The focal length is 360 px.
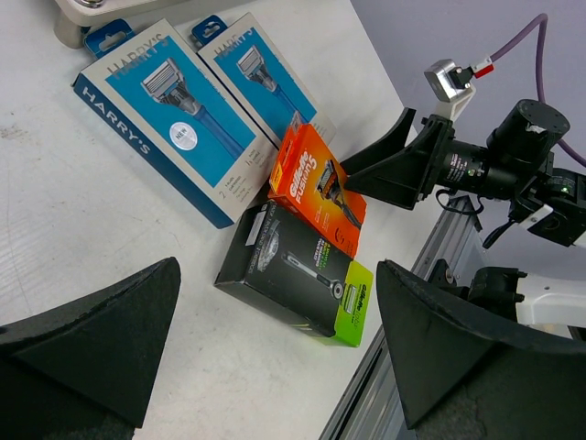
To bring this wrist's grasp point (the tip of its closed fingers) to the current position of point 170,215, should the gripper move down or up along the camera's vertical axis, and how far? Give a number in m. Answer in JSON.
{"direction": "up", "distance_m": 0.025}

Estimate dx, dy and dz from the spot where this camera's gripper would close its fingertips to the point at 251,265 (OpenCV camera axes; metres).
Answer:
(-0.033, 0.022, 0.197)

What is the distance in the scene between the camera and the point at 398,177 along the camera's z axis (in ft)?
1.311

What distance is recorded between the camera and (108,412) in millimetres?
91

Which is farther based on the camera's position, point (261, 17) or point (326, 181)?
point (261, 17)

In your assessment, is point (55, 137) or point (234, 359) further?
point (234, 359)

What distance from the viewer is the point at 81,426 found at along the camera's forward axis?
81 mm

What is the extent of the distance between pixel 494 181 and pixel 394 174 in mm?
121

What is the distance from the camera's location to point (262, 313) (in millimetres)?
410

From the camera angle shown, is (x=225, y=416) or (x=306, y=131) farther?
(x=306, y=131)

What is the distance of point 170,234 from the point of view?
357 millimetres

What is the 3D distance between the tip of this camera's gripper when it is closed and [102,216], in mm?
236

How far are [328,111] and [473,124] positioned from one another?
374 millimetres

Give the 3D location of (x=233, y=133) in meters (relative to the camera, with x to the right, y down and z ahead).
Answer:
(-0.062, -0.098, 0.389)

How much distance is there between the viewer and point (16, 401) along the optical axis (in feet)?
0.201

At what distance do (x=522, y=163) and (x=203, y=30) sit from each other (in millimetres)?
383

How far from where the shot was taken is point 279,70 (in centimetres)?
45.7

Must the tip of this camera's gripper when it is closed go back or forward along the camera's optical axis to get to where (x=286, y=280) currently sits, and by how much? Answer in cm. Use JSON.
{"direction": "forward", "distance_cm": 22.1}

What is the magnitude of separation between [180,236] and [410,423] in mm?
298

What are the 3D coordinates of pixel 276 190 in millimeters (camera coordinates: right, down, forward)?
(-14, -35, 371)

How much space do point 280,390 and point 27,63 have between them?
15.78 inches

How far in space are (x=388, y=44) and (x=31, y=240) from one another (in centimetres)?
72.7

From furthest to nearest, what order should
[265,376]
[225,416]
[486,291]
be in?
[486,291]
[265,376]
[225,416]

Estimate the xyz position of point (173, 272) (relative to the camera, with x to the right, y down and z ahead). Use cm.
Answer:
(-4.6, 1.9, 14.2)

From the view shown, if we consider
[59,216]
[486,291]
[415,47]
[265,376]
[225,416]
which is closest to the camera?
[59,216]

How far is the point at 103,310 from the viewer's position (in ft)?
0.294

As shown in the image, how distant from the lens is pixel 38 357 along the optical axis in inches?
2.59
